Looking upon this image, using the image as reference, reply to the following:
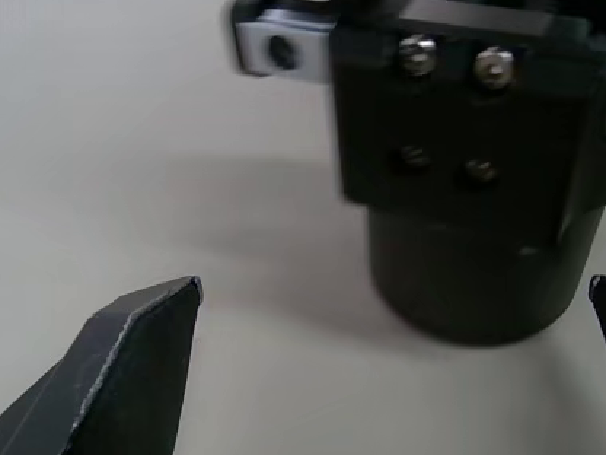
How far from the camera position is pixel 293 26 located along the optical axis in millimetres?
83

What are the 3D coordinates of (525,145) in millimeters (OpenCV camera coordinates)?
(28, -10, 71)

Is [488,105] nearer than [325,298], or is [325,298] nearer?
[488,105]

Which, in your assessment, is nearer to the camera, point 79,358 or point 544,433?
point 79,358

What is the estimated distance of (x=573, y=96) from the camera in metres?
0.066

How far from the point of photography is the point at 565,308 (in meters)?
0.114

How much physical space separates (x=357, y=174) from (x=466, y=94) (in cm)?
2.0

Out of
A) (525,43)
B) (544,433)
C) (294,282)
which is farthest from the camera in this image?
(294,282)

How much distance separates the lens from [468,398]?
10.4 centimetres

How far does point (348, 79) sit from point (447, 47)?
0.014 meters

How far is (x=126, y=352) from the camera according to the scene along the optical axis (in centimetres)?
7.1

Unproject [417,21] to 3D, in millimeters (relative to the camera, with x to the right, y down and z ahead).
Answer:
(14, -26, 73)

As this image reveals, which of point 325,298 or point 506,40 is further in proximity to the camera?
point 325,298

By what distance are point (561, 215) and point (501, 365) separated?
0.044 meters

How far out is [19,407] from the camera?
0.214ft

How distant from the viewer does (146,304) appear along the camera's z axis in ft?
0.263

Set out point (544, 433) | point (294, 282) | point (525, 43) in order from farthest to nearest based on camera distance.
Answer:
1. point (294, 282)
2. point (544, 433)
3. point (525, 43)

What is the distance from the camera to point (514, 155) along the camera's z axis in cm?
7.2

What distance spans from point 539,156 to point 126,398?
59 mm

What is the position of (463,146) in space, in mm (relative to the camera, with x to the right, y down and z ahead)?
(21, -10, 74)

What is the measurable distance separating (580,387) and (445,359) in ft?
0.084

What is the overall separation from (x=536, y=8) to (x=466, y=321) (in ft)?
0.187

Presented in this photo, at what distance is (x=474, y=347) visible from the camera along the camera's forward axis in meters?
0.113
